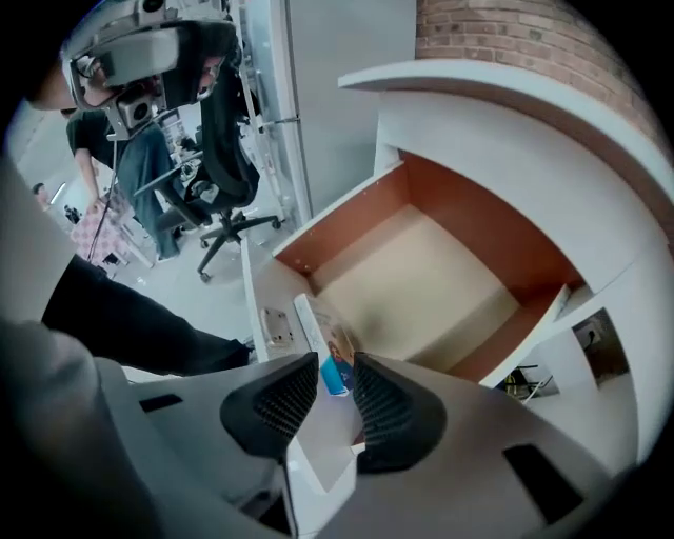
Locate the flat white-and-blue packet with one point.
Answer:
(329, 346)

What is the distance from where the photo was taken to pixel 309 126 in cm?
40.3

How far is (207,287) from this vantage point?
114.7cm

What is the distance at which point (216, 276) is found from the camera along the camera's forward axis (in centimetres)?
118.2

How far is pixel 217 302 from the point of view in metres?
1.07
